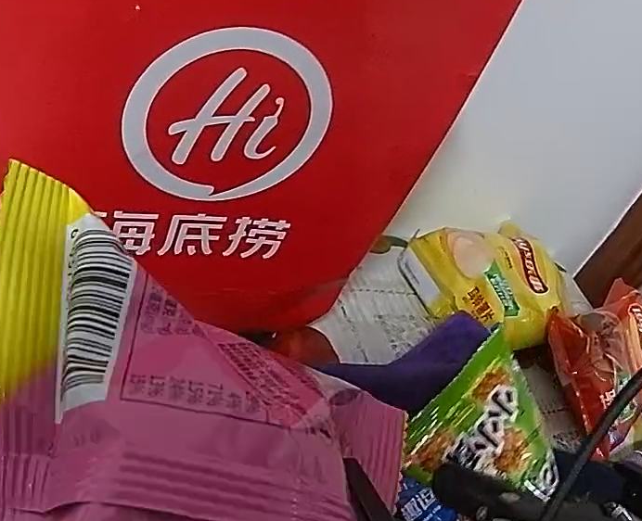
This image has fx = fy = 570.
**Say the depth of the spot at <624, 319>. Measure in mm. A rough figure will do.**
451

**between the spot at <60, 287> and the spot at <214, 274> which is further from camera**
spot at <214, 274>

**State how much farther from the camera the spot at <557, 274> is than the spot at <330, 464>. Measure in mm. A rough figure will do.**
397

